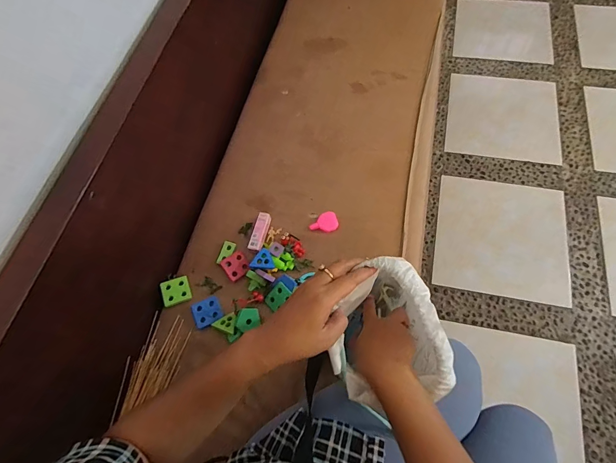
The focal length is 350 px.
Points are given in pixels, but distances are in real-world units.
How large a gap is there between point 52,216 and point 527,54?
5.776 ft

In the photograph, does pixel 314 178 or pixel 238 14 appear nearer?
pixel 314 178

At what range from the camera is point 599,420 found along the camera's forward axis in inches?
33.47

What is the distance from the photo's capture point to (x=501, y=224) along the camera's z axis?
1044 millimetres

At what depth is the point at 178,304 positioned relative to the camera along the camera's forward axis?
29.08 inches

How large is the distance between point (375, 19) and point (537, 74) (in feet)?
2.646

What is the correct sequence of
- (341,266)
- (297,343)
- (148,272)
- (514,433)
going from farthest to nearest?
(148,272) > (514,433) > (341,266) > (297,343)

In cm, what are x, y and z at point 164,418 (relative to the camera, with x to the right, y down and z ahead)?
(-15.3, 20.1, 39.0)

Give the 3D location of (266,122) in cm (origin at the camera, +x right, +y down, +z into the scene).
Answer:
(-10.1, -27.8, 89.3)

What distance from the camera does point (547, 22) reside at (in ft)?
4.667

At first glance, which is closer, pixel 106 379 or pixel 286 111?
pixel 106 379

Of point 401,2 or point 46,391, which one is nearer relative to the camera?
point 46,391

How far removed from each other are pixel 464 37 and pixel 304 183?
51.23 inches

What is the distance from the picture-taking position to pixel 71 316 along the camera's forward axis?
589 millimetres

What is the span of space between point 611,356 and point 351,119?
96.4 cm

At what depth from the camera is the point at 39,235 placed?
0.560 metres

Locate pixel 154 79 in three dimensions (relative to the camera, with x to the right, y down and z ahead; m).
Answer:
(-0.292, -0.293, 0.695)

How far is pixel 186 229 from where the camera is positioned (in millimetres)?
798

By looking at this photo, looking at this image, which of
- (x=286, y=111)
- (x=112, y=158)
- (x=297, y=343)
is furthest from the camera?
(x=286, y=111)

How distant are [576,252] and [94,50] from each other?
1370 mm

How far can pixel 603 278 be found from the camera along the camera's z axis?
998mm

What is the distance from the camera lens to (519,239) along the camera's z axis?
103.4cm

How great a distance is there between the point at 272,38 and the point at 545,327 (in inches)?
46.19
